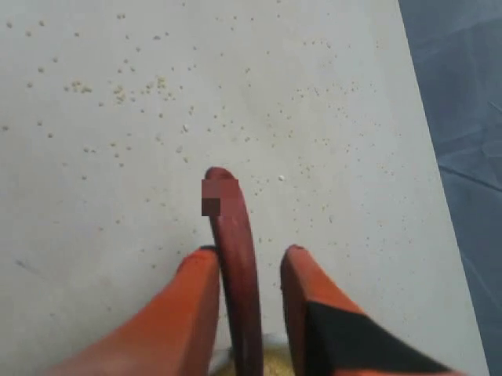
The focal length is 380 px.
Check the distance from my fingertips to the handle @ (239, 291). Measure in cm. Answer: about 1 cm
